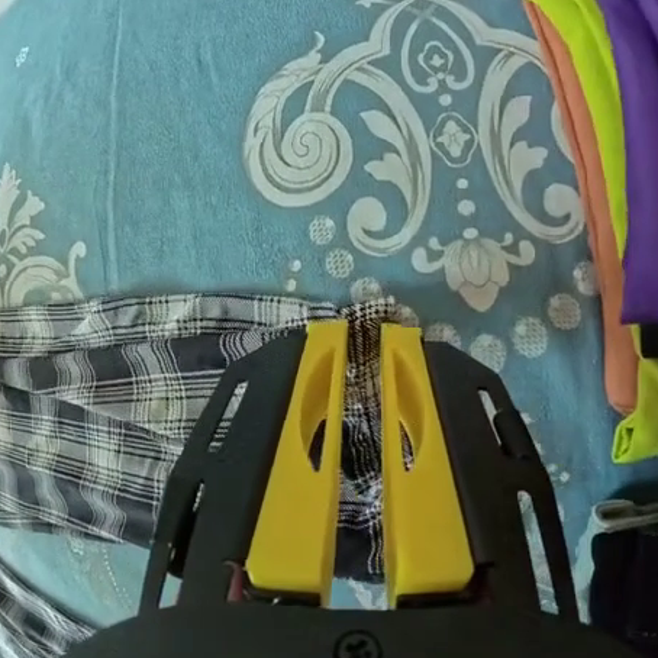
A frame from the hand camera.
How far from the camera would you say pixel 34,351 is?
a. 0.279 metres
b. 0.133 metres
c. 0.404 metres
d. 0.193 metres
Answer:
a
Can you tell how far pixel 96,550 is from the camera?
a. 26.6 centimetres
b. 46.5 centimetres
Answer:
a
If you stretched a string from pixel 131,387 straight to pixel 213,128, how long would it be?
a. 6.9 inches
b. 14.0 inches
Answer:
a
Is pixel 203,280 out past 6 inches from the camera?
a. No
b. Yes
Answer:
b
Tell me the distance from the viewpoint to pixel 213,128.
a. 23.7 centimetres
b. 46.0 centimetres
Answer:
a
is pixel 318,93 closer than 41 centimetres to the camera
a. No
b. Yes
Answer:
b
